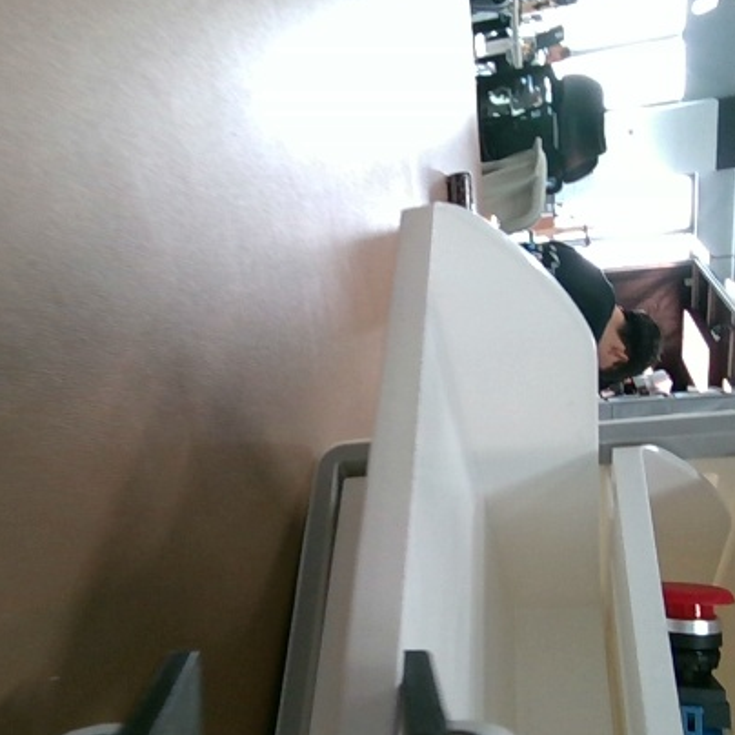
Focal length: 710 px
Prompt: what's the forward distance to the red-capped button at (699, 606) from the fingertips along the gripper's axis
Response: 12.0 centimeters

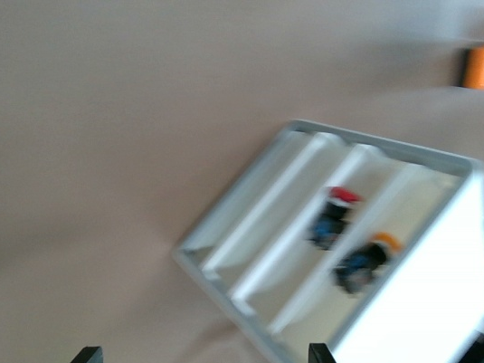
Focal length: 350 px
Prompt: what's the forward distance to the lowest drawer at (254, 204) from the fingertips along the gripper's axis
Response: 31.2 centimeters

